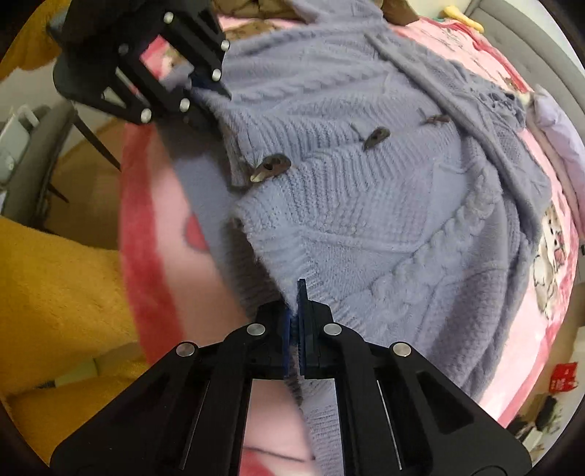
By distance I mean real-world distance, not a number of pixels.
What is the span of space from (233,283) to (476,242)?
0.223 meters

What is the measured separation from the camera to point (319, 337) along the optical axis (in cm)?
8.1

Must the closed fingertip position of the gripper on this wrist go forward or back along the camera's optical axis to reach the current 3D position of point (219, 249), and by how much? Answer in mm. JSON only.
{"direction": "forward", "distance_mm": 26}

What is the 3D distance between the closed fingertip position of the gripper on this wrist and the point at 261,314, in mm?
35

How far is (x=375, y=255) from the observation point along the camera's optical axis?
154mm

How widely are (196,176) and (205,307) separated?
10.0 cm

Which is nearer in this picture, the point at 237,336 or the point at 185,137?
the point at 237,336

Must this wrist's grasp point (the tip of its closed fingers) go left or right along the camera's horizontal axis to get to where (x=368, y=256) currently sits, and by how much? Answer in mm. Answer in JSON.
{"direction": "right", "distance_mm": 55}

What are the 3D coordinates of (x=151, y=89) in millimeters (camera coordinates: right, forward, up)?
(-78, 91, 81)

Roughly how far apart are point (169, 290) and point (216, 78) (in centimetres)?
15.3

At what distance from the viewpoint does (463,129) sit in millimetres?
209

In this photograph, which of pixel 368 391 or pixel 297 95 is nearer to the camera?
pixel 368 391

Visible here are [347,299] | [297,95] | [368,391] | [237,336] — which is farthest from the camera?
[297,95]

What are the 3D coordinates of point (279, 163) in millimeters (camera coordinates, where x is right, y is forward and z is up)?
(-7, 145, 45)

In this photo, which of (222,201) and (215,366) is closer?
(215,366)

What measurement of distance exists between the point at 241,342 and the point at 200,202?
11.9 cm

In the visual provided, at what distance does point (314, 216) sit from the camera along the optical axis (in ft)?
0.496

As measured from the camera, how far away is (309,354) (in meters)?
0.073

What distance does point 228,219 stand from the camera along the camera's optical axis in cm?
15.8

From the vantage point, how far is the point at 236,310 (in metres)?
0.147

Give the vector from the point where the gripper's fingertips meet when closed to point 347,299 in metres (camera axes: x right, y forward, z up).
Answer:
(0.038, 0.017, -0.010)

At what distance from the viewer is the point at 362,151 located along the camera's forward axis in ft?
0.543

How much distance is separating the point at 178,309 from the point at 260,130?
0.463 feet

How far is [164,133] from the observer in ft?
0.551

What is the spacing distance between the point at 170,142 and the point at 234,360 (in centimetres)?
18.1

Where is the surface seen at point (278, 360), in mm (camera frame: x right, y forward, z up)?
(-4, 70, -46)

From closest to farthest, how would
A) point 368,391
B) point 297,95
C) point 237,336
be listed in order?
1. point 368,391
2. point 237,336
3. point 297,95
